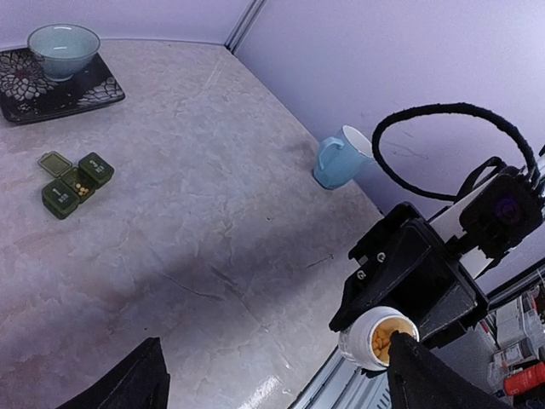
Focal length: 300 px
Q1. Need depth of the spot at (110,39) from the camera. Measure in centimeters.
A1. The camera is 53.7 centimeters from the spot at (110,39).

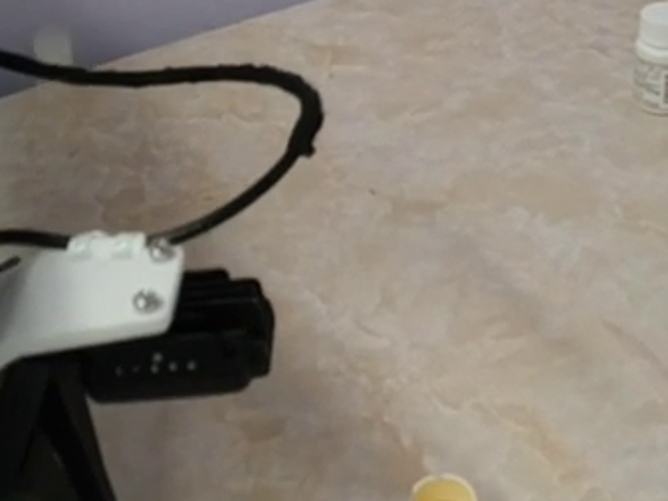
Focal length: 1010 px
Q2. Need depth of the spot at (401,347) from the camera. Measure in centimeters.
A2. The camera is 44.6 centimeters from the spot at (401,347).

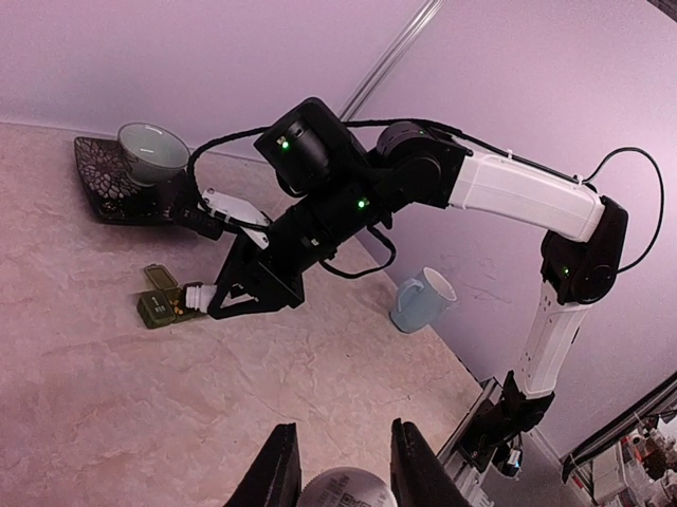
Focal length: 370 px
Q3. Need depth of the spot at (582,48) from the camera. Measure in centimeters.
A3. The camera is 61.4 centimeters from the spot at (582,48).

